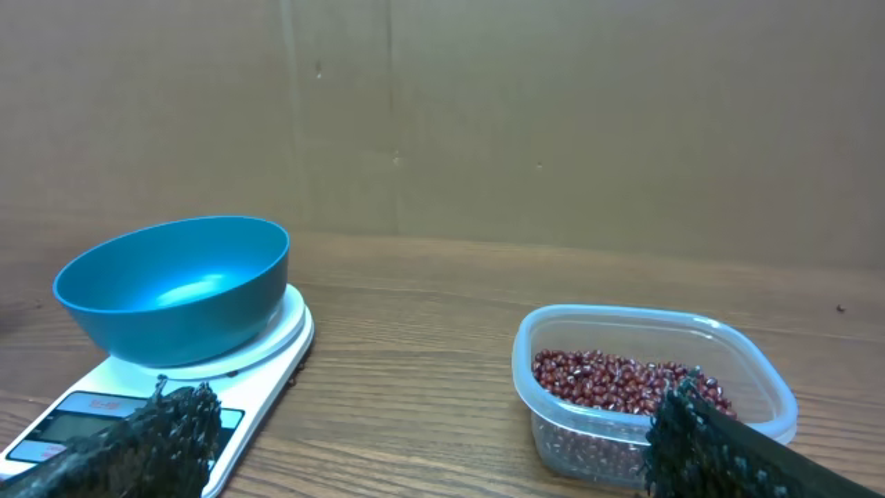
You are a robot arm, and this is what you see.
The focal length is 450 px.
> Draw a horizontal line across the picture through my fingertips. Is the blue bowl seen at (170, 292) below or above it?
above
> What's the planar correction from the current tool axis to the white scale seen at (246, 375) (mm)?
left by 150 / down by 163
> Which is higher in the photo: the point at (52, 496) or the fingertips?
the fingertips
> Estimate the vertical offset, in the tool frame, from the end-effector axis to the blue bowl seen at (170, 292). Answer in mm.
down by 139
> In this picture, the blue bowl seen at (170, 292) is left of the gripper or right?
left
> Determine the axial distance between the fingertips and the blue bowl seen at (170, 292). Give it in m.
0.285
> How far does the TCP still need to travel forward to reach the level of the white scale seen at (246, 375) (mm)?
201
